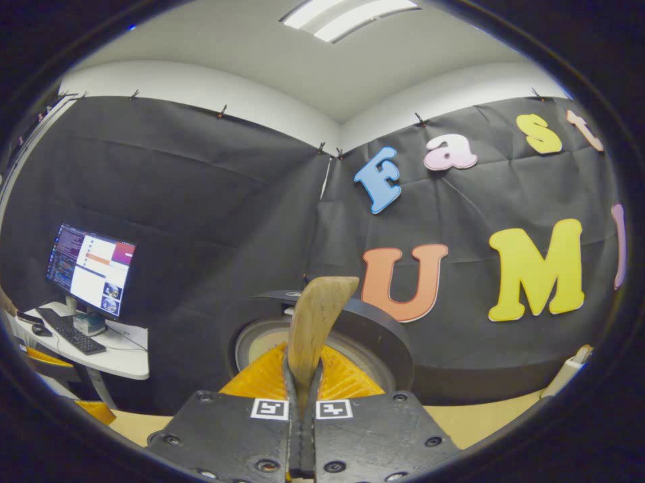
Report the point-to-point distance between the spoon handle at pixel (316, 315) and the spot at pixel (239, 402). Report lengths in cm. Reply in plain English.
=> The distance is about 6.1 centimeters.
Judging from the image, how far is the spot at pixel (308, 339) from the spot at pixel (486, 249) (cm)? Reply in plain English.
=> ~73.4 centimeters
Depth-wise, the spot at pixel (199, 270) or the spoon handle at pixel (316, 315): which comes first? Reply in plain English.
=> Closer: the spoon handle at pixel (316, 315)
Which has the larger depth value, the spot at pixel (239, 402) or the spot at pixel (153, 178)? Reply in plain English.
=> The spot at pixel (153, 178) lies farther out.
From the camera's viewpoint, is the spot at pixel (301, 234) closer in than the spot at pixel (308, 339)? True or false?
=> false
